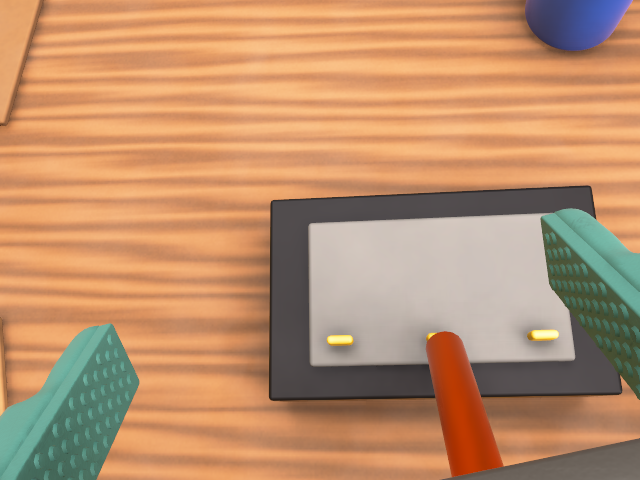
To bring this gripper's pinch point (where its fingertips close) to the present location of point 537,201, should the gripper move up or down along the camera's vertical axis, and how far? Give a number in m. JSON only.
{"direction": "up", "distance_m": 0.035}

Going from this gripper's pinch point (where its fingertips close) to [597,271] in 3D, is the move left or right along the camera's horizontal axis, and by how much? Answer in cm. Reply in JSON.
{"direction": "right", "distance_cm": 5.2}

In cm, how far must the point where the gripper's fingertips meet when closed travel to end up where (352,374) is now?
13.1

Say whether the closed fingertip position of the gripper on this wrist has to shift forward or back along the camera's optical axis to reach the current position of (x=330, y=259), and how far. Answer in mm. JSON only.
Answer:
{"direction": "forward", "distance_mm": 133}

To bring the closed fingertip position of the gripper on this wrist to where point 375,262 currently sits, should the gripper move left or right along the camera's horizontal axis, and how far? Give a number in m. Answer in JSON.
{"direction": "right", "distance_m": 0.025}

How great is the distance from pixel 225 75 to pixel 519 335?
0.787 feet

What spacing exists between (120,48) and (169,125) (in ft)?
0.23

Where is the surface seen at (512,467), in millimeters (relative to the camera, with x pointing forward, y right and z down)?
(61, 20, 24)

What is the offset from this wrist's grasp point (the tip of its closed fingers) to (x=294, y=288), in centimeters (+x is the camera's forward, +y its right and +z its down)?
(13.6, -1.5, 0.7)

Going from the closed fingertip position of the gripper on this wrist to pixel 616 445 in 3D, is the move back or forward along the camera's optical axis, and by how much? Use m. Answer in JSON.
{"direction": "back", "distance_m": 0.092}

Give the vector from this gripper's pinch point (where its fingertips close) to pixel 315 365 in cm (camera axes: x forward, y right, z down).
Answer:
(12.1, -0.4, 4.2)

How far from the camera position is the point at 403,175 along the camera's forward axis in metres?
0.35

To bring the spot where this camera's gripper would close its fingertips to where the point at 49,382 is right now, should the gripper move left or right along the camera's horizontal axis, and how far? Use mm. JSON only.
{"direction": "left", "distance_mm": 63}

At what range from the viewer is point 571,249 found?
0.12 meters

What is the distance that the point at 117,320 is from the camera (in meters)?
0.34

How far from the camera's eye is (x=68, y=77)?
38.9 cm

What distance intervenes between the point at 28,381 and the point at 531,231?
285 mm

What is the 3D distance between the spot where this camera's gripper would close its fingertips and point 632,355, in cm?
7.2

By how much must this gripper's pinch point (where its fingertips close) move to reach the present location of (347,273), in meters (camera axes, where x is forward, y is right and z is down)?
(0.130, 0.011, 0.000)

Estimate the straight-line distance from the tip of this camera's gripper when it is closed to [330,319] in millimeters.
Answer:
127
